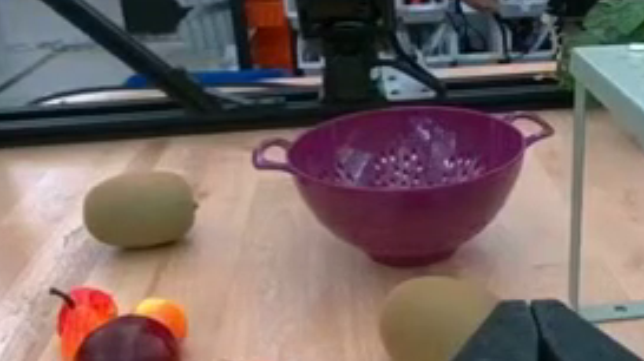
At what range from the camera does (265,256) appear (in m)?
0.519

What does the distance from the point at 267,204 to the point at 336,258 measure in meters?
0.111

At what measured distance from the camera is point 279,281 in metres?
0.483

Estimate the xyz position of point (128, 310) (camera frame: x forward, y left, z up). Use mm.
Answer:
(472, 111, -77)

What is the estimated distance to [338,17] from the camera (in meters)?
0.708

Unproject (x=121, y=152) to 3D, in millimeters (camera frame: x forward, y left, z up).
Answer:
(742, 179, 25)

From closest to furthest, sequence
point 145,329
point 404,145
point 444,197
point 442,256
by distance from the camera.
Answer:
point 145,329, point 444,197, point 442,256, point 404,145

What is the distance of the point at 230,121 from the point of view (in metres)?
0.766

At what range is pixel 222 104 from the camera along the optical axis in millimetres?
769

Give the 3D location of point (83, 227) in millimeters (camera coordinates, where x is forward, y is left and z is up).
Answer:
(590, 169, -35)

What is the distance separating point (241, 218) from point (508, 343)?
500mm

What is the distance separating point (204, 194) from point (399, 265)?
204 millimetres

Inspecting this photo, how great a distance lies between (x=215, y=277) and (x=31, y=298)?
0.110m

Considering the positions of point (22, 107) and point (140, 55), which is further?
point (22, 107)

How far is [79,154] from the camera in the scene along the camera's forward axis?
2.448ft

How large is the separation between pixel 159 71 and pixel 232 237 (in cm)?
26.2

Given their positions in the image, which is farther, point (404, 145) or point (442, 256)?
point (404, 145)

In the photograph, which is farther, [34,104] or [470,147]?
[34,104]

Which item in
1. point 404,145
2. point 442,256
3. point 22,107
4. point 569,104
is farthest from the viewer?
point 22,107

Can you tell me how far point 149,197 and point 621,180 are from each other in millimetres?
350

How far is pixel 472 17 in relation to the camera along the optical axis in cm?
234.4

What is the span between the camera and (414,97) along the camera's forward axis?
0.759 meters

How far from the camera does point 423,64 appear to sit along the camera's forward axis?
88.8cm
